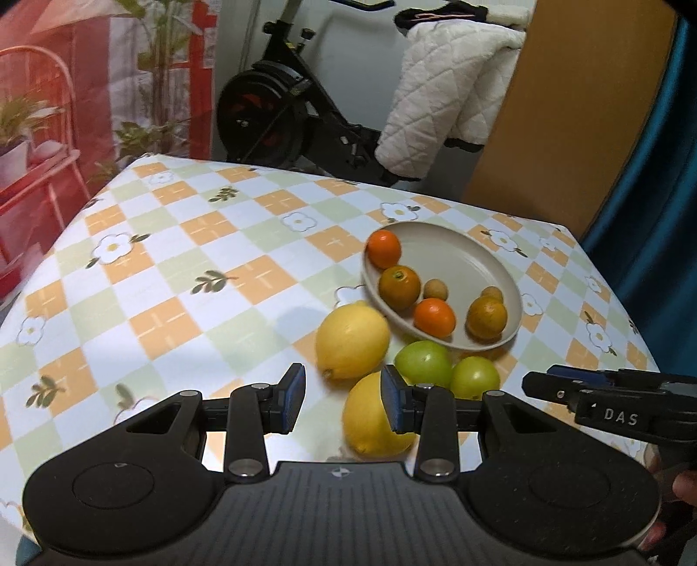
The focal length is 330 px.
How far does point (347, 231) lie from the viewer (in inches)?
16.21

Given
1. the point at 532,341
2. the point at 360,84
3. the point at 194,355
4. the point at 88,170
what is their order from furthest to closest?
1. the point at 360,84
2. the point at 88,170
3. the point at 532,341
4. the point at 194,355

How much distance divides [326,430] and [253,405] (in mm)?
157

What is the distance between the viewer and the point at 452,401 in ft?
0.318

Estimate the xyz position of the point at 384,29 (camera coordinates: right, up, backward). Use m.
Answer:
(0.170, 1.055, -0.963)

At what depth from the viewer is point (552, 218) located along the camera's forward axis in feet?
2.078

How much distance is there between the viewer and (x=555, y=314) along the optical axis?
381 mm

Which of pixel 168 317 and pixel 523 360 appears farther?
pixel 523 360

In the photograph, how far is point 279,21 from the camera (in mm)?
851

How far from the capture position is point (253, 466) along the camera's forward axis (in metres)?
0.059

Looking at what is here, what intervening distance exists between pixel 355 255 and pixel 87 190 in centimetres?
80.9

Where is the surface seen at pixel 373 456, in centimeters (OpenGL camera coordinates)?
(2.2, -10.9, -20.2)

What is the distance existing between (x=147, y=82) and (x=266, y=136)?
0.590 m

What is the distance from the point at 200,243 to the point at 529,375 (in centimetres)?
35.2

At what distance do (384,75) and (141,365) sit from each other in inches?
52.48

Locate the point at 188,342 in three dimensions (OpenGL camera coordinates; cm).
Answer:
(-13.3, -4.1, -26.0)

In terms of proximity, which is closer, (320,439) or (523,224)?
(320,439)

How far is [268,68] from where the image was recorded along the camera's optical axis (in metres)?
0.986

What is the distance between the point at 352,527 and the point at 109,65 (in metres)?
0.974

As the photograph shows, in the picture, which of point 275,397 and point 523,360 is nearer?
point 275,397

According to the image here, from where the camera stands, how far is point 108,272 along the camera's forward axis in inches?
11.42

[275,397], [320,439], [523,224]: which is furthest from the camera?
[523,224]

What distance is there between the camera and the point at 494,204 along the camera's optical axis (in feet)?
2.273
